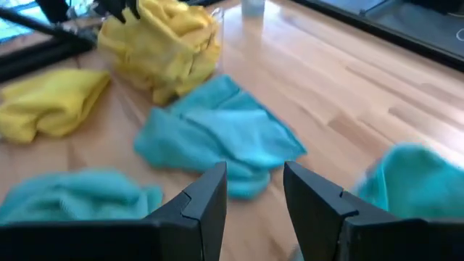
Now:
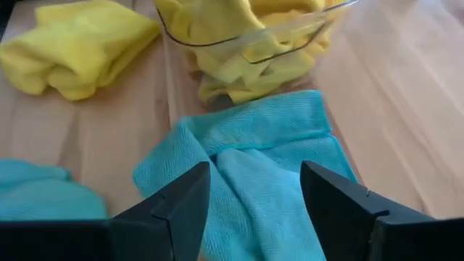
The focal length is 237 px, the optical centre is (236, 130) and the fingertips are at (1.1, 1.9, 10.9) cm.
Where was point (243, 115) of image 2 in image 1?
[189, 97]
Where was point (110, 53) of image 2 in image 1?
[84, 93]
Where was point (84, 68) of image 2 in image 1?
[71, 104]
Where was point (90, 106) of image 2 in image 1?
[77, 135]
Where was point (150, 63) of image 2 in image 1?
[111, 97]
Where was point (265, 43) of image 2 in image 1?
[186, 49]
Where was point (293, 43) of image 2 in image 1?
[200, 46]
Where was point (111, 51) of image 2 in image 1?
[84, 91]
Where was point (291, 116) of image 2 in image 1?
[216, 90]
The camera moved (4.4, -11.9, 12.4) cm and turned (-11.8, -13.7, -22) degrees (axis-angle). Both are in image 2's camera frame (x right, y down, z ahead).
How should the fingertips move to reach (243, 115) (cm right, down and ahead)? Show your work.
Same point in image 1: (189, 97)
Lens distortion: small
Without the rotation = (189, 97) rotated by (11.8, 13.7, 22) degrees = (270, 41)
Parallax in y = 41 - 115 = -74 px
Pixels from centre = 41 - 130 = -89 px
Depth = (focal length × move down - pixels from centre × move ahead) / parallax = (237 × (-11.9) - (-89) × 12.4) / (-74) = (-2820.3 - (-1103.6)) / (-74) = -1716.7 / (-74) = 23.2 cm
Right of the camera = (x - centre x) × depth / focal length = (243 - 236) × 23.2 / 237 = 0.7 cm
Down from the camera = (y - centre y) × depth / focal length = (115 - 130) × 23.2 / 237 = -1.5 cm
From the fingertips = (right, down, depth) - fingertips = (0.7, -1.5, 23.2) - (1.1, 1.9, 10.9) = (-0.4, -3.4, 12.3) cm
Is that point where the fingertips would close? no
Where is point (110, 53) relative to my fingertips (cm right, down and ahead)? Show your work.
Same point in image 1: (84, 93)
Lens distortion: small
Without the rotation = (84, 93) rotated by (11.8, 13.7, 22) degrees = (178, 5)
Parallax in x = 178 - 110 = 68 px
Pixels from centre = 178 - 236 = -58 px
Depth = (focal length × move right - pixels from centre × move ahead) / parallax = (237 × 4.4 - (-58) × 12.4) / 68 = (1042.8 - (-719.2)) / 68 = 1762 / 68 = 25.9 cm
Right of the camera ≈ -13.9 cm
Down from the camera ≈ -8.6 cm
From the fingertips = (right, down, depth) - fingertips = (-13.9, -8.6, 25.9) - (1.1, 1.9, 10.9) = (-15.0, -10.5, 15.0) cm
Is that point where the fingertips would close? no
